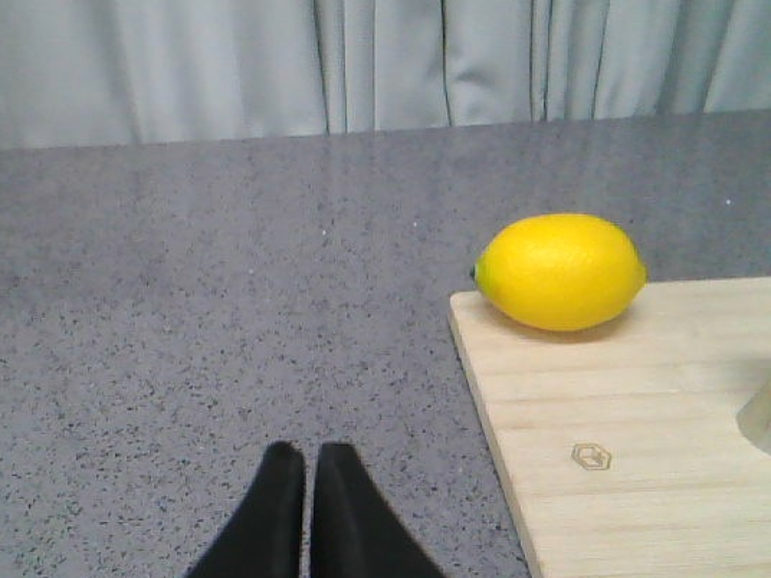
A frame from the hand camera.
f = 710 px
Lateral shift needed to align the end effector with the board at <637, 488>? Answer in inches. Measured left/right from the fingertips, the board at <637, 488> sits 5.8 in to the right.
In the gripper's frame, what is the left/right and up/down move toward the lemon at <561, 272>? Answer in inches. The alignment correction needed for the lemon at <561, 272> in the end effector's frame is 5.3 in to the right and 1.9 in down.
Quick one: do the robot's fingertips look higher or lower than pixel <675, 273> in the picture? The robot's fingertips are lower in the picture.
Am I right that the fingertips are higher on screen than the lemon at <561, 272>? No.
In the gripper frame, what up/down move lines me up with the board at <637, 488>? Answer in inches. The TCP, moving up or down in the tool frame to center on the board at <637, 488>, needs to go 4.7 in down.
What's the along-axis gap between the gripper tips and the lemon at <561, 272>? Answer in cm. The approach-axis offset between the TCP and the lemon at <561, 272> is 25.0 cm.
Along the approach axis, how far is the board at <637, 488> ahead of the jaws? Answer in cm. Along the gripper's pointing direction, the board at <637, 488> lies ahead of the fingertips by 16.6 cm.
